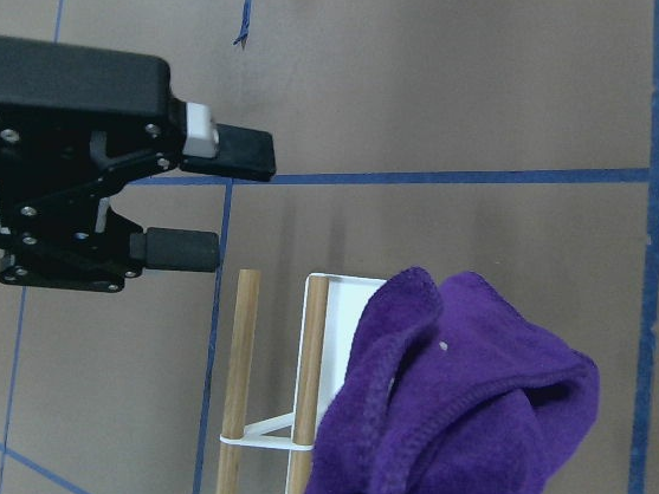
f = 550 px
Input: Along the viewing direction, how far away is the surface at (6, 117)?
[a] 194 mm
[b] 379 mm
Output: a
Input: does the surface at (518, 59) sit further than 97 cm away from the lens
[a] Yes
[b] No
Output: b
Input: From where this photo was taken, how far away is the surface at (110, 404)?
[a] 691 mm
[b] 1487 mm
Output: a
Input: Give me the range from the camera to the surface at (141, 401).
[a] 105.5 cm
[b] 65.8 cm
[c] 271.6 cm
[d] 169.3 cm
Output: b
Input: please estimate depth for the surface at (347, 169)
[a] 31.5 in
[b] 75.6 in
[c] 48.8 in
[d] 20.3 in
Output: d
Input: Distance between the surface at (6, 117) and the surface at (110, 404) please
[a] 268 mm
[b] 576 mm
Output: b
